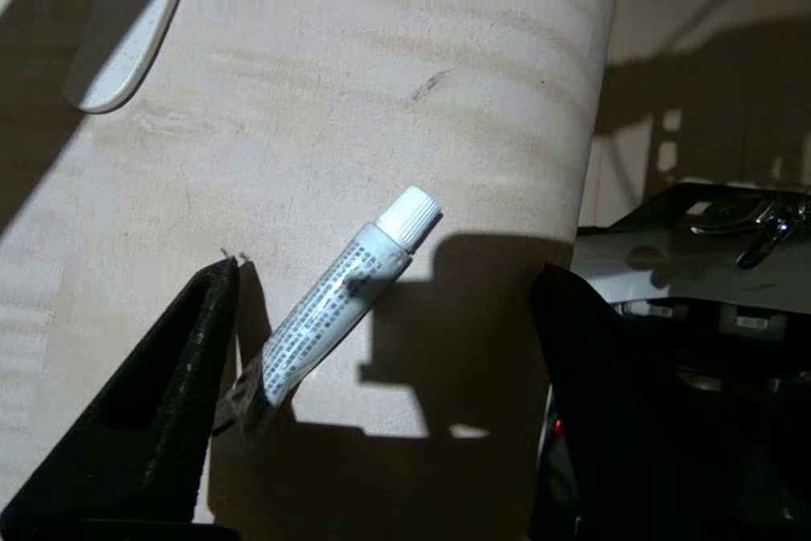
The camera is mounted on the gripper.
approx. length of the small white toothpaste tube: 3 in.
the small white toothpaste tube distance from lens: 5 in.
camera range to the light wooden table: 5 in.
